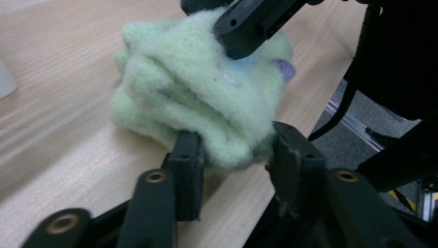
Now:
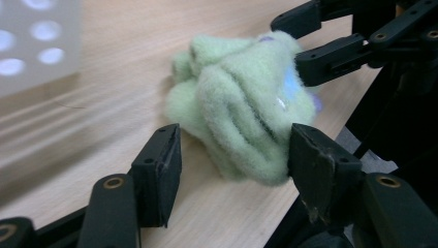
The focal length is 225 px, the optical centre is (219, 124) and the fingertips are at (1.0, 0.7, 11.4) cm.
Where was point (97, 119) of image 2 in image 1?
[43, 136]
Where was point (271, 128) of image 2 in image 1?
[215, 108]
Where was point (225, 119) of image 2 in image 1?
[165, 104]
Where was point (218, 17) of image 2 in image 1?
[173, 3]
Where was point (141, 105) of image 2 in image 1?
[91, 113]
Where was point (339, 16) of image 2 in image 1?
out of view
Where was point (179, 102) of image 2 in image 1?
[120, 102]
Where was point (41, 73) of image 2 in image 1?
out of view
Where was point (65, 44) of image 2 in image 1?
out of view
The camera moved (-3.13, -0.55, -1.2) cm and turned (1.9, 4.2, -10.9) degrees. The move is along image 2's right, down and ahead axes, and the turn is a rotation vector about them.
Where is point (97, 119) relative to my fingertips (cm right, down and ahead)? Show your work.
Match in image 1: (43, 136)
Lens distortion: small
Corrected for the turn = (43, 136) rotated by (-1.9, -4.2, 10.9) degrees = (15, 107)
Shift in x = 15 - 97 = -82 px
Pixels from centre = 15 - 219 = -204 px
Depth = (focal length × move right - pixels from centre × move ahead) / shift = (225 × (-3.13) - (-204) × (-1.2)) / (-82) = (-704.25 - 244.8) / (-82) = -949.05 / (-82) = 11.6 cm
Right of the camera = (x - centre x) × depth / focal length = (97 - 219) × 11.6 / 225 = -6.3 cm
Down from the camera = (y - centre y) × depth / focal length = (119 - 124) × 11.6 / 225 = -0.3 cm
From the fingertips = (right, down, depth) - fingertips = (-6.3, -0.3, 11.6) - (1.0, 0.7, 11.4) = (-7.3, -1.0, 0.2) cm
Between the fingers? no
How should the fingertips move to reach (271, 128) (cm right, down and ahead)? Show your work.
Match in image 1: (215, 108)
Lens distortion: small
Corrected for the turn = (215, 108) rotated by (-1.9, -4.2, 10.9) degrees = (201, 113)
Shift in x = 201 - 271 = -70 px
Pixels from centre = 201 - 219 = -18 px
Depth = (focal length × move right - pixels from centre × move ahead) / shift = (225 × (-3.13) - (-18) × (-1.2)) / (-70) = (-704.25 - 21.6) / (-70) = -725.85 / (-70) = 10.4 cm
Right of the camera = (x - centre x) × depth / focal length = (271 - 219) × 10.4 / 225 = 2.4 cm
Down from the camera = (y - centre y) × depth / focal length = (128 - 124) × 10.4 / 225 = 0.2 cm
From the fingertips = (right, down, depth) - fingertips = (2.4, 0.2, 10.4) - (1.0, 0.7, 11.4) = (1.4, -0.5, -1.0) cm
Between the fingers? yes
